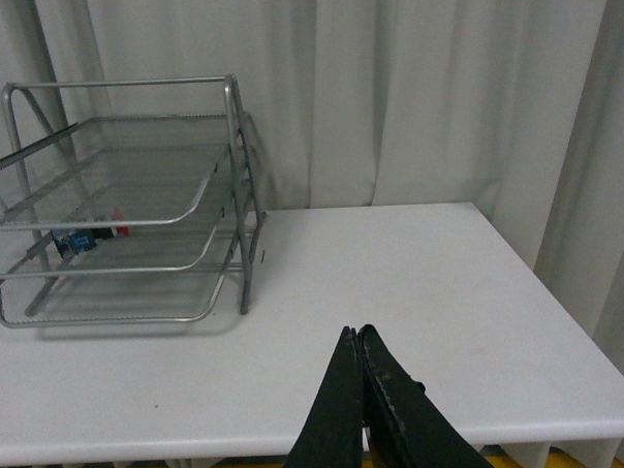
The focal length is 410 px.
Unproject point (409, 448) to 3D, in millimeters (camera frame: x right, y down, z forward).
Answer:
(15, 33, 63)

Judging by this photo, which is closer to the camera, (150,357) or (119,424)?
(119,424)

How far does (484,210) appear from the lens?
768mm

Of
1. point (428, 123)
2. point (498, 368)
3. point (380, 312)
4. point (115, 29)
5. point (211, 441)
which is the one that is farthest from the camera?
point (428, 123)

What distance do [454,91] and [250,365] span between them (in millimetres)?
524

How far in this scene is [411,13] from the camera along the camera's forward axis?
0.593 metres

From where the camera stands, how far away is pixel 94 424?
385mm

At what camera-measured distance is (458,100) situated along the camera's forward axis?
2.209 ft

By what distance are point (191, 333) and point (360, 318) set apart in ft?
0.674

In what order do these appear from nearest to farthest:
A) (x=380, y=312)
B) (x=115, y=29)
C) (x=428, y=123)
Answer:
(x=380, y=312) < (x=115, y=29) < (x=428, y=123)

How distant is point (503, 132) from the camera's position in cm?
70.0

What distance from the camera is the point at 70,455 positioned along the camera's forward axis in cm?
36.1

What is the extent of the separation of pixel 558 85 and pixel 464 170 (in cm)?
19.4

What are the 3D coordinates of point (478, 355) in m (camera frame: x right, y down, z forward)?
(0.183, 0.134, 0.450)

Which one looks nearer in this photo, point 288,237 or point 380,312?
point 380,312

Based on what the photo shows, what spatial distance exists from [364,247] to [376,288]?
0.343ft

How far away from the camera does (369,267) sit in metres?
0.604

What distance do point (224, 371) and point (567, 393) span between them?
349mm

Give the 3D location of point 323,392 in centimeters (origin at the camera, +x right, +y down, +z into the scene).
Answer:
(0.2, 2.9, 7.5)

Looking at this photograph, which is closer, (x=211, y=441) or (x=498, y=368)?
(x=211, y=441)

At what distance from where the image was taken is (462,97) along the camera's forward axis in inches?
26.39

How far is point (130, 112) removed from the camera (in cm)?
65.0

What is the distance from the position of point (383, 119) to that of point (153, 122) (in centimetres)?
37.5
